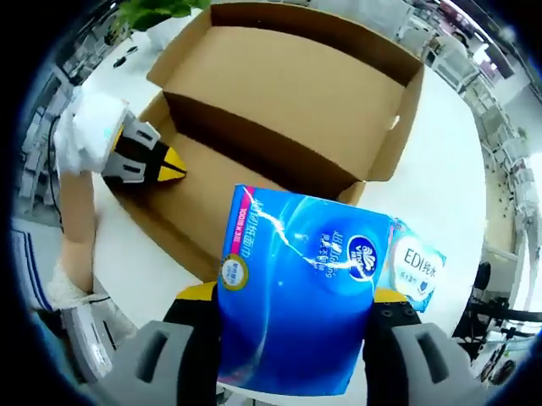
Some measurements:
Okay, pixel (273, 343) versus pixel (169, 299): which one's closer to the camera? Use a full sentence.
In this photo, of pixel (273, 343) and pixel (169, 299), the one closer to the camera is pixel (273, 343).
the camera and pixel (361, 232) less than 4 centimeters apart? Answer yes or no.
no
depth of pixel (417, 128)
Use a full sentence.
Looking through the camera, pixel (417, 128) is about 29.2 centimeters away.
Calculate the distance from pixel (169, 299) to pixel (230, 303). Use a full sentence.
A straight line from pixel (169, 299) to pixel (230, 303) would be 23.0 centimeters long.
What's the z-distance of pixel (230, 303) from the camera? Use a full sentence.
Measured from the camera, pixel (230, 303) is 7.3 centimeters away.
